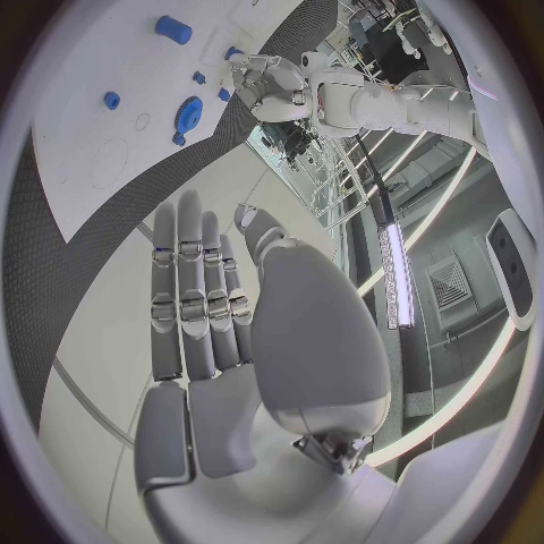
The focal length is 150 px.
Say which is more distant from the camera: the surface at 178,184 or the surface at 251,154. the surface at 251,154
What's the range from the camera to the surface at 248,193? 1.36 m
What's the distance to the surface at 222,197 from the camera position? 1.21 m
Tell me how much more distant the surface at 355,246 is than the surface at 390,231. 2.35 m
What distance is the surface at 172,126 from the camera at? 0.20 m
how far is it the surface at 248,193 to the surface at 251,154 0.29 m
